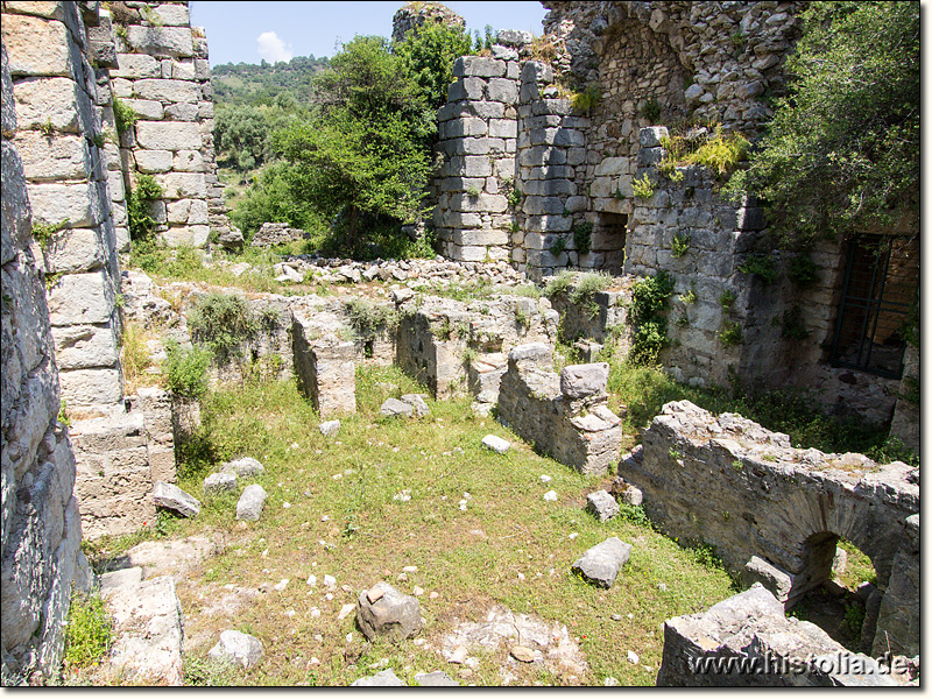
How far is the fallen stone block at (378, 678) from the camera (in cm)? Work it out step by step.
Endpoints: (350, 685), (406, 683)
True size ≈ 36.6 cm
Size in pixels = √((406 − 350)² + (685 − 683)²) = 56 px
Focal length ≈ 610 px
Distance from the camera = focal length × true size ÷ size in pixels = 610 × 36.6 ÷ 56 = 398.7 cm
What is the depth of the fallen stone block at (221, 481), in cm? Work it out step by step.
Endpoints: (203, 483), (236, 482)
True size ≈ 35.7 cm
Size in pixels = √((236 − 203)² + (483 − 482)²) = 33 px
Distance from the camera = focal length × true size ÷ size in pixels = 610 × 35.7 ÷ 33 = 659.9 cm
